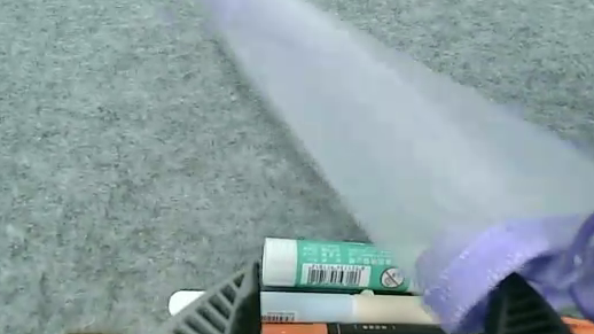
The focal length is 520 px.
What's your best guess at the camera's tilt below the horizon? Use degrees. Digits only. 50
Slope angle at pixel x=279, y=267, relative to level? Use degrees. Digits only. 44
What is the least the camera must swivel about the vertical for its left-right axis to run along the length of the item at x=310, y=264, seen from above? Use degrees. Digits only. 0
